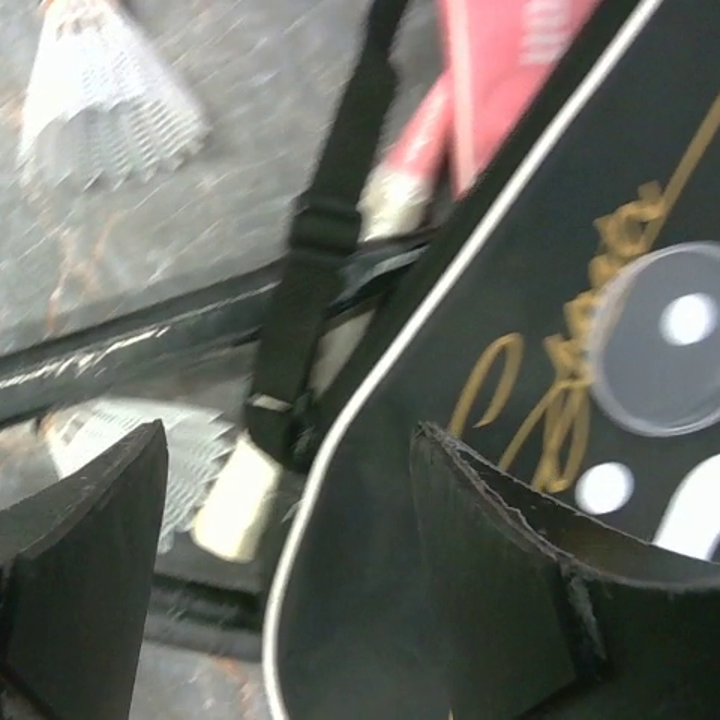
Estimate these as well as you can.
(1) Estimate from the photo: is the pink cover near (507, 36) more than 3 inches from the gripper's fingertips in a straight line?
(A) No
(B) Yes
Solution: B
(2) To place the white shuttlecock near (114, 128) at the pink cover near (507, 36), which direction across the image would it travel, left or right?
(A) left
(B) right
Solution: B
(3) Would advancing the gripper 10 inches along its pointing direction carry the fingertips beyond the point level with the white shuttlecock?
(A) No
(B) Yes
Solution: B
